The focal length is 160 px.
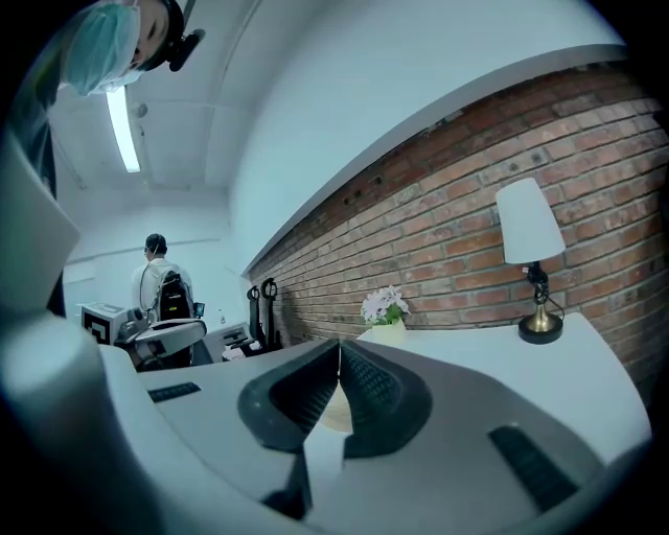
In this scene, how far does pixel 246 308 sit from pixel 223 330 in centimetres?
55.3

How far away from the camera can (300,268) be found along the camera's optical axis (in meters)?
1.168

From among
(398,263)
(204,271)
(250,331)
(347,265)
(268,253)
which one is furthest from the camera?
(204,271)

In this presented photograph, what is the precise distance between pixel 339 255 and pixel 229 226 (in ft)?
8.726

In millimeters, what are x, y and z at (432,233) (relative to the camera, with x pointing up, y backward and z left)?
(108, -492, -325)

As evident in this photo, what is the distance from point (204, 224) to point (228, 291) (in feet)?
4.118

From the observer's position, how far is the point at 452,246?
45.0 cm

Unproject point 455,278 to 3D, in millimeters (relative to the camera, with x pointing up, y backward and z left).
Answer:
(-46, -456, -392)

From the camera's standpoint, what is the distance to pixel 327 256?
2.996ft

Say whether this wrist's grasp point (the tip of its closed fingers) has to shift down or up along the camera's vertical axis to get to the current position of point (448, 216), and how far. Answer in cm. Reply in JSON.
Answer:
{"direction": "up", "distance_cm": 21.0}

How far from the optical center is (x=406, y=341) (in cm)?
51.7

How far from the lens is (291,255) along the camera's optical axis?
1241 millimetres

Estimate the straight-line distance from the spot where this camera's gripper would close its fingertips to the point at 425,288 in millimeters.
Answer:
544

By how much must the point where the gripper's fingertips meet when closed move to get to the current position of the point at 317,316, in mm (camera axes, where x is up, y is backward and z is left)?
(-320, -998, 144)

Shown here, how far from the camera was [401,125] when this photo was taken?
371 mm

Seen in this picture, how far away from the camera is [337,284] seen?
0.891m

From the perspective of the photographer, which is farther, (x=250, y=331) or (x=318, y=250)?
(x=250, y=331)

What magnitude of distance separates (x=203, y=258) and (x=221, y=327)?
1155mm

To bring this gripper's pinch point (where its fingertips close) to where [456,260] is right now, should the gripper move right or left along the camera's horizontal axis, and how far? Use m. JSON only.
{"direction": "right", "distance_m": 0.395}

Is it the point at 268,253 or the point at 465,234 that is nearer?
the point at 465,234

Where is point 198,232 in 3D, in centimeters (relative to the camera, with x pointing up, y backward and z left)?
(54.8, -212.7, 237.8)

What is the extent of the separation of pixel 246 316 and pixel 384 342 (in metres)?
2.549

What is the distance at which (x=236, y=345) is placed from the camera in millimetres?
1432

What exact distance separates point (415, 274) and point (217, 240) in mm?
2989

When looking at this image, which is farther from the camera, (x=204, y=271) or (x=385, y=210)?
(x=204, y=271)

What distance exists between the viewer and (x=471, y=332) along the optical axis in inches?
15.50

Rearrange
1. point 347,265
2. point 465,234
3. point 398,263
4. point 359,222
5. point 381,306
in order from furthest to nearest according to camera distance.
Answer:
point 347,265
point 359,222
point 398,263
point 381,306
point 465,234
